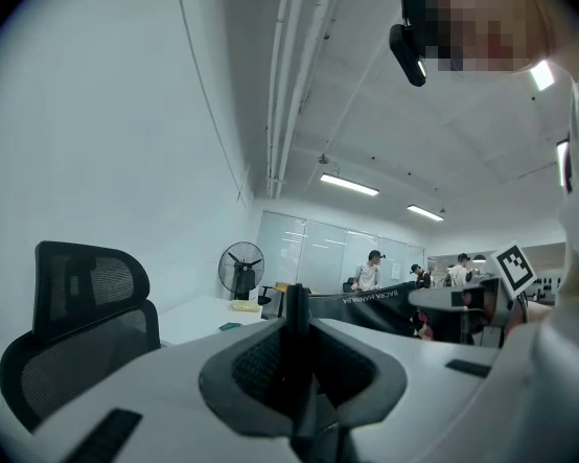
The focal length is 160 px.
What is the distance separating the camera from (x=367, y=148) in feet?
9.600

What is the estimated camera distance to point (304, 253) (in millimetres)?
3729

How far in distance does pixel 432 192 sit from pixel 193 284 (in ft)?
17.799

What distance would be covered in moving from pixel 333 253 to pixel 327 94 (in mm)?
3315

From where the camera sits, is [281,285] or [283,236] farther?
[283,236]

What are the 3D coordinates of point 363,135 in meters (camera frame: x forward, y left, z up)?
(2.645, -1.408, 1.889)

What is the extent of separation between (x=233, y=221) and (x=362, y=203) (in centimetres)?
349.0

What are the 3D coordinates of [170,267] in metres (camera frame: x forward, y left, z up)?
(0.924, 0.809, -0.233)

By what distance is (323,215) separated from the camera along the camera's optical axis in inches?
156.21

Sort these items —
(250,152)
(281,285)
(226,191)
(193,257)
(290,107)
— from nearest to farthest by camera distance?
1. (193,257)
2. (290,107)
3. (226,191)
4. (250,152)
5. (281,285)

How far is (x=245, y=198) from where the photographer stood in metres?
2.859

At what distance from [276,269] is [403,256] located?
3.792m

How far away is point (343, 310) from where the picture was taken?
0.720ft

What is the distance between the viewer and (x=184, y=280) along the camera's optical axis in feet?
3.681

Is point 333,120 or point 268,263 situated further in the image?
point 268,263

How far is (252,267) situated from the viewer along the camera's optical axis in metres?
2.407

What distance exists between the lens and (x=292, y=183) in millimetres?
3999

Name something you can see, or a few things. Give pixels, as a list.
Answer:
- thin black strap (295, 330)
